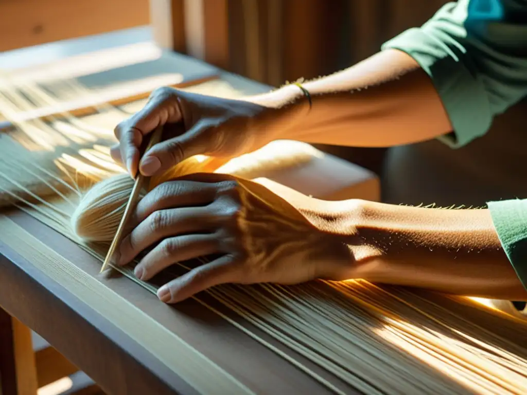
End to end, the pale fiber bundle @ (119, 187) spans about 20 centimetres.
